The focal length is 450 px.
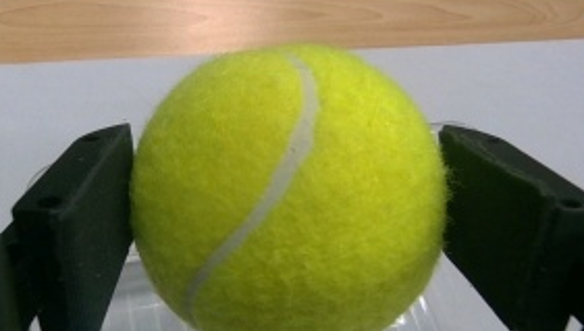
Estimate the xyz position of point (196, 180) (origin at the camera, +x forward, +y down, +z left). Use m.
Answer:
(0.074, 0.002, 0.016)

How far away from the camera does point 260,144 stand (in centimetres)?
7.1

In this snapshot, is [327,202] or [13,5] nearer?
[327,202]

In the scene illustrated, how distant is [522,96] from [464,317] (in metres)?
0.177

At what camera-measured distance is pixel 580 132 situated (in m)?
0.316

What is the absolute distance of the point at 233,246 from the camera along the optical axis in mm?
72

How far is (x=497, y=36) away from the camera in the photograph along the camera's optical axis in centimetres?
40.2

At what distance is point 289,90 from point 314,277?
0.030 m

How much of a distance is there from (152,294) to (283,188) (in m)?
0.140

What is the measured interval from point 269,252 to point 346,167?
18 mm

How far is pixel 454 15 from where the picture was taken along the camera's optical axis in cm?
40.5

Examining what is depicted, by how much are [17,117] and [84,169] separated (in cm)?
17.6

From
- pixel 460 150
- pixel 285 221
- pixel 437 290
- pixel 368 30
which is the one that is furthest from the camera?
pixel 368 30

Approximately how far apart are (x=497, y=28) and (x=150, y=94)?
1.015ft

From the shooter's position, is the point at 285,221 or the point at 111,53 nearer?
the point at 285,221

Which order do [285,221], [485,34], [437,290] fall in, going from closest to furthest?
[285,221] < [437,290] < [485,34]

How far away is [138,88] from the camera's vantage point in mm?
252

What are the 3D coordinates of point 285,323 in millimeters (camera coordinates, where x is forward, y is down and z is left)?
(76, 27, 1)

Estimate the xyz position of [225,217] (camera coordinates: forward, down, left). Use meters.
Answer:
(0.072, 0.008, 0.011)

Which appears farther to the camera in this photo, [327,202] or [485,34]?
[485,34]

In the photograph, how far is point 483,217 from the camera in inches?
3.70

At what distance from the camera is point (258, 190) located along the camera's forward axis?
0.070 metres

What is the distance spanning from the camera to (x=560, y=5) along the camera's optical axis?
0.455 meters
